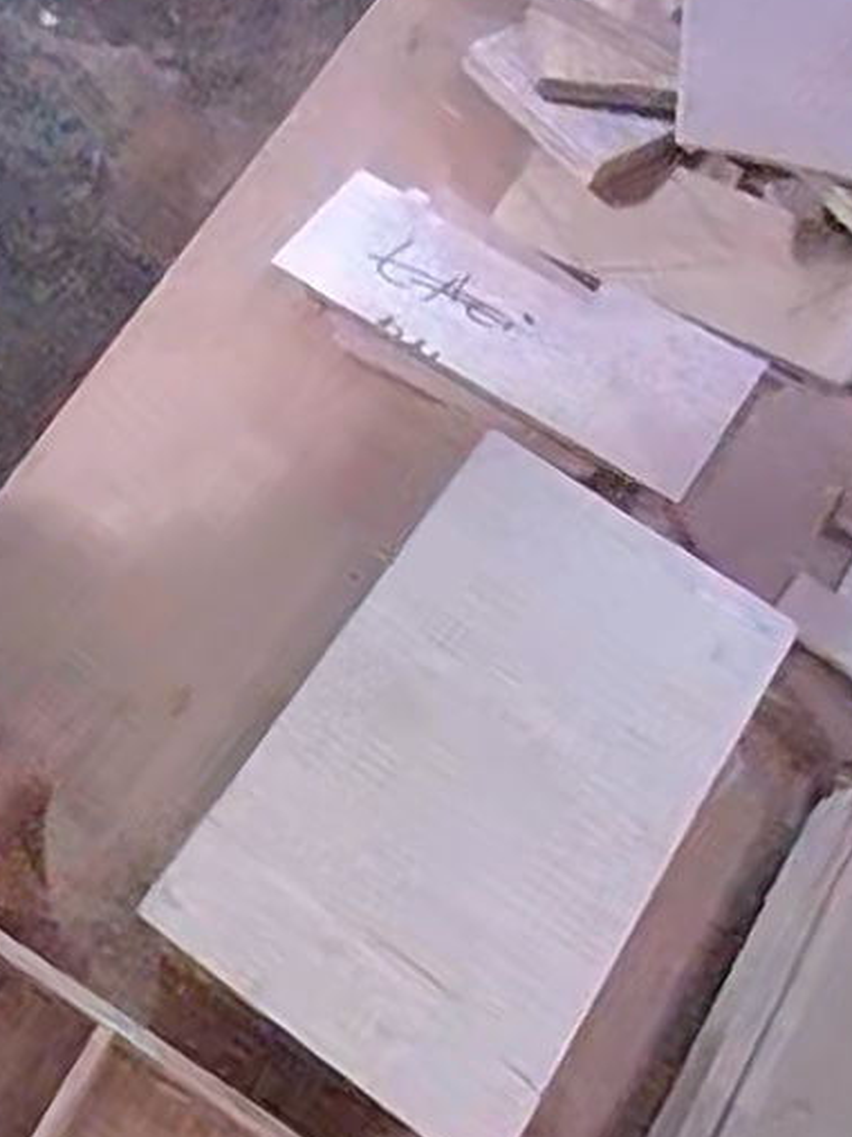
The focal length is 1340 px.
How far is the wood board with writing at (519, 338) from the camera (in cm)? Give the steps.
Edges: (319, 207), (723, 435)
Actual size ≈ 23.0 cm
Size in the image = sqrt((723 - 319)^2 + (435 - 207)^2) = 464 px
Depth = focal length * actual size / size in the image = 1340 * 23.0 / 464 = 66.4 cm
